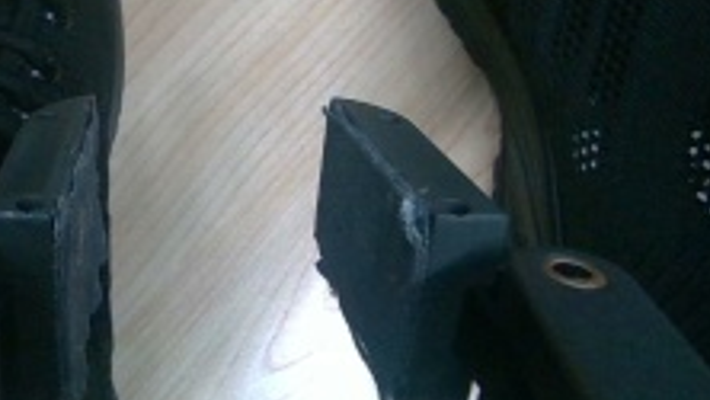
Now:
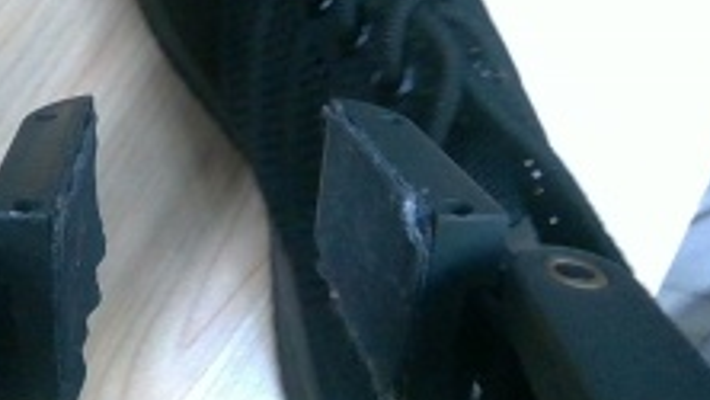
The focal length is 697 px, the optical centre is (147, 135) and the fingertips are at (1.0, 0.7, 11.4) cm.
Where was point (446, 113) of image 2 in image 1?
out of view
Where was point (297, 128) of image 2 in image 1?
[605, 17]
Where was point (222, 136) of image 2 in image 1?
[463, 50]
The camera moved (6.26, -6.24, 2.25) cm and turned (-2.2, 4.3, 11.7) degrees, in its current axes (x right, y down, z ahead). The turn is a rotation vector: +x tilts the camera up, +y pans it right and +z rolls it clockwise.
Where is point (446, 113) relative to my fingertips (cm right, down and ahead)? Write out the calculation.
In image 1: out of view, so can't triangulate
Depth ≈ 12.3 cm
Right of the camera = (x - centre x) · depth / focal length = (446 - 147) · 12.3 / 697 = 5.3 cm
Down from the camera = (y - centre y) · depth / focal length = (113 - 135) · 12.3 / 697 = -0.4 cm
Offset = (right, down, depth) - fingertips = (5.3, -0.4, 12.3) - (1.0, 0.7, 11.4) = (4.3, -1.1, 0.9) cm
Between the fingers? maybe
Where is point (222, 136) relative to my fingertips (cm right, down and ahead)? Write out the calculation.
In image 1: (463, 50)
Lens distortion: small
Corrected for the turn = (463, 50) rotated by (2.2, -4.3, -11.7) degrees = (379, -30)
Parallax in y = -30 - 136 = -166 px
Pixels from centre = -30 - 135 = -165 px
Depth = (focal length · move down - pixels from centre · move ahead) / parallax = (697 · (-6.24) - (-165) · 2.25) / (-166) = (-4349.28 - (-371.25)) / (-166) = -3978.03 / (-166) = 24.0 cm
Right of the camera = (x - centre x) · depth / focal length = (222 - 147) · 24.0 / 697 = 2.6 cm
Down from the camera = (y - centre y) · depth / focal length = (136 - 135) · 24.0 / 697 = 0.0 cm
Offset = (right, down, depth) - fingertips = (2.6, 0.0, 24.0) - (1.0, 0.7, 11.4) = (1.6, -0.7, 12.6) cm
Between the fingers? no
